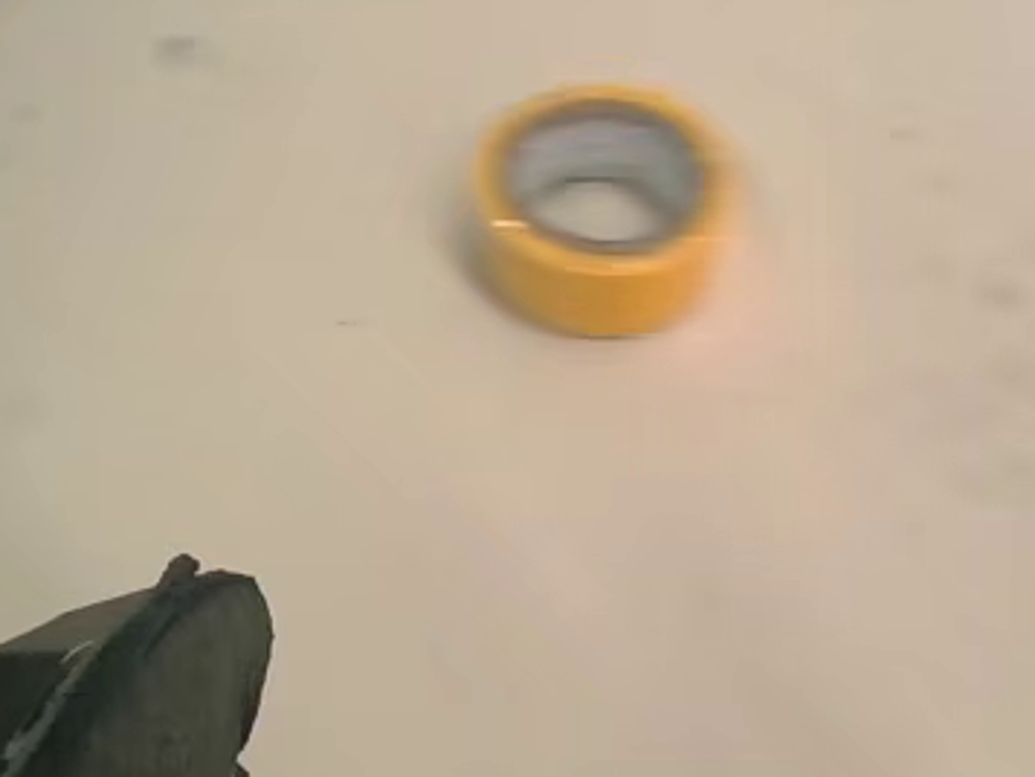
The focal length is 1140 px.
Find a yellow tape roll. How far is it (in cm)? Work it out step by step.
Pixel: (584, 282)
Edges: (479, 211), (732, 211)
Span in the image = 732 - 479 = 253 px
Real span ~ 4.4 cm
Depth = focal length * real span / span in the image = 1140 * 4.4 / 253 = 19.8 cm
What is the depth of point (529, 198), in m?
0.213
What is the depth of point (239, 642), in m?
0.096
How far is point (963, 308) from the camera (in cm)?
21.3
